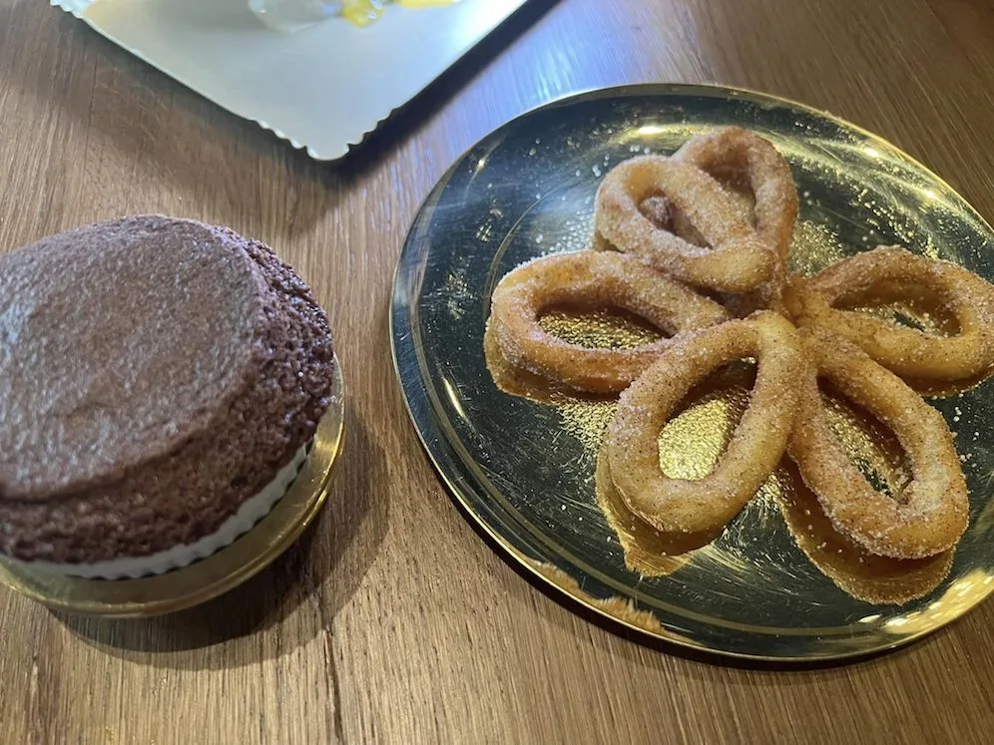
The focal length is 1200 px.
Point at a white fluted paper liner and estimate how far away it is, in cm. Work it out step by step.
Location: (193, 549)
Edges: (29, 564), (306, 459)
Size in the image = √((306 − 29)² + (564 − 459)²) = 296 px
True size ≈ 7.0 cm
Depth = focal length × true size ÷ size in the image = 1200 × 7.0 ÷ 296 = 28.4 cm
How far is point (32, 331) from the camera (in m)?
0.270
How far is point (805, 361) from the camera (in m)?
0.334
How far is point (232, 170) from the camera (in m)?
0.402
